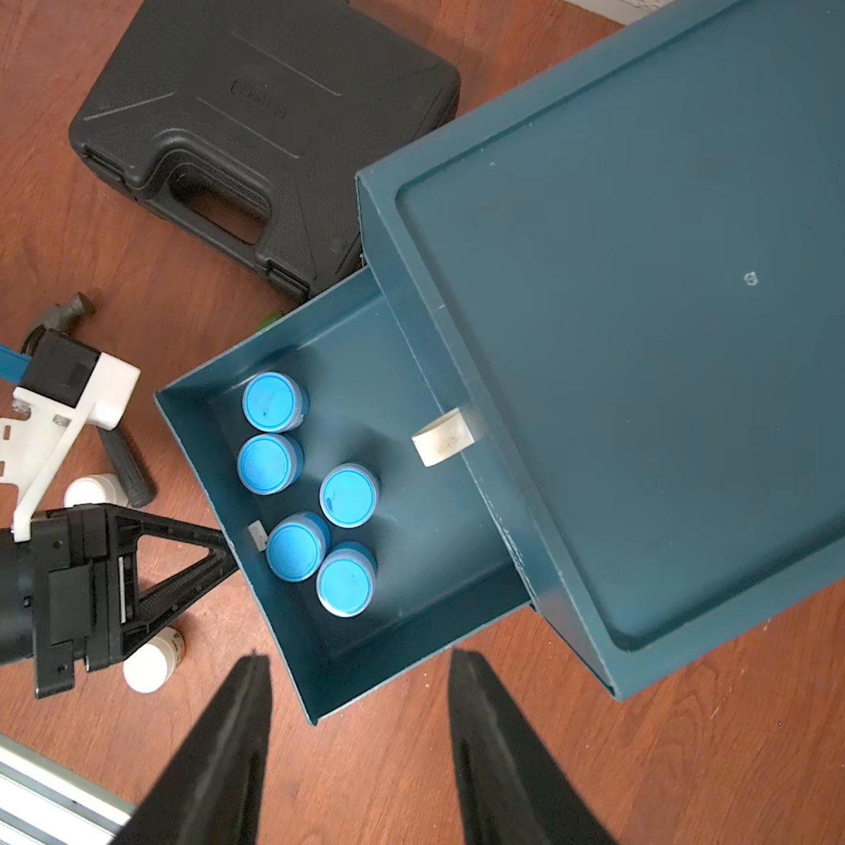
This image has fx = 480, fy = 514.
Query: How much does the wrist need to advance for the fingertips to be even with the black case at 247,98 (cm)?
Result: Moving straight along its axis, the tool tip reaches the level of the black case at 247,98 after 32.3 centimeters.
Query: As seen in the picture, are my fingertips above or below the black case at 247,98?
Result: In the picture, the fingertips are below the black case at 247,98.
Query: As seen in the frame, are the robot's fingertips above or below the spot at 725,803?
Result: In the frame, the robot's fingertips are above the spot at 725,803.
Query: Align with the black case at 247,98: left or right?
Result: To line up with the black case at 247,98, the gripper must shift left.
